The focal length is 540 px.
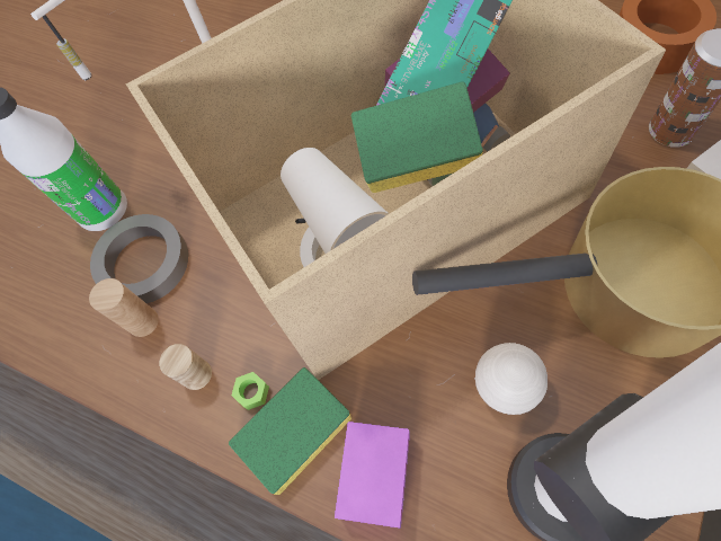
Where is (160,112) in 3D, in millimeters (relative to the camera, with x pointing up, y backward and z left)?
(151, -519, 191)

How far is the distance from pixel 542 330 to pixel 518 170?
19.9 cm

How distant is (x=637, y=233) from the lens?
609 mm

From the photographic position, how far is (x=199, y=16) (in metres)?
0.671

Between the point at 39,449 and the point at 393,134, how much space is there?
137.6cm

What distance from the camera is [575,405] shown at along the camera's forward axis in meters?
0.542

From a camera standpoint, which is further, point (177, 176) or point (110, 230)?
point (177, 176)

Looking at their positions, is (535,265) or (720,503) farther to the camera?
(535,265)

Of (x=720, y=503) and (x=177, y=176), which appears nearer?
(x=720, y=503)

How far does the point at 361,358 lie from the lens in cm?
58.3

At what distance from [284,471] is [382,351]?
157 millimetres

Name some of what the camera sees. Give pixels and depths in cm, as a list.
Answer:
- battery (74,60): 53.2 cm
- ball (512,379): 49.3 cm
- can (691,94): 58.2 cm
- nut (241,387): 57.2 cm

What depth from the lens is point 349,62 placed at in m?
0.612

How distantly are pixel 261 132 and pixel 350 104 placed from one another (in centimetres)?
12.2

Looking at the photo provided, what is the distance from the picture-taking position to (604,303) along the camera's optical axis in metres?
0.514

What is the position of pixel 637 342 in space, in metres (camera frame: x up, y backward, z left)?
(-0.070, -0.528, -0.269)

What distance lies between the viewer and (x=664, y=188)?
1.852 ft

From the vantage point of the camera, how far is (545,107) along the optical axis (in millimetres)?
604
